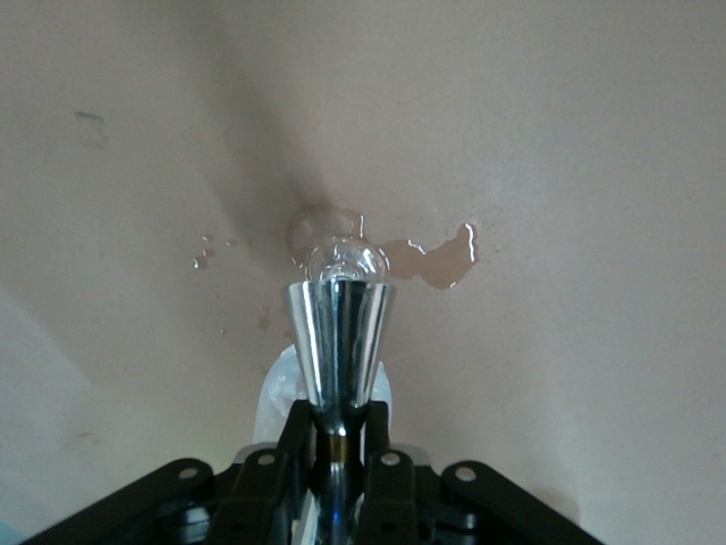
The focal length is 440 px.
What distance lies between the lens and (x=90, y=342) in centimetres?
43.0

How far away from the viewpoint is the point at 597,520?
574mm

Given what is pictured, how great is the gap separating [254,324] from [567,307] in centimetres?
28.2

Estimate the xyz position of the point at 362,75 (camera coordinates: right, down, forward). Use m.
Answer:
(-0.003, -0.132, 0.287)

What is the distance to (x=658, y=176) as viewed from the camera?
315 mm

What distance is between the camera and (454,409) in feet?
1.52

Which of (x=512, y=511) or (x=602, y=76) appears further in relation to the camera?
(x=602, y=76)

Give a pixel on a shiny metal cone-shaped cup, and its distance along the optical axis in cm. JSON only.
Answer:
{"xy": [338, 341], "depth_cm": 14.3}

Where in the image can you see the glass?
(345, 258)

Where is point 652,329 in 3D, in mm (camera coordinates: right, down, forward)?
(259, 47, 394)

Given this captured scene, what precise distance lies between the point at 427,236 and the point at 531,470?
0.34 meters

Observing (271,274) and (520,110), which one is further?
(271,274)

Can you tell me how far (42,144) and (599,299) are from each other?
1.502 feet

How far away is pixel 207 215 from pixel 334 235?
0.10 metres

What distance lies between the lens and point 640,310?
0.38 metres

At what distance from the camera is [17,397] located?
481 millimetres

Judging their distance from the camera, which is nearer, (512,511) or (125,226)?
(512,511)

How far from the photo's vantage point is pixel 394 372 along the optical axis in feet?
1.43

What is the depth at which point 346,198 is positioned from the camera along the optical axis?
13.20 inches
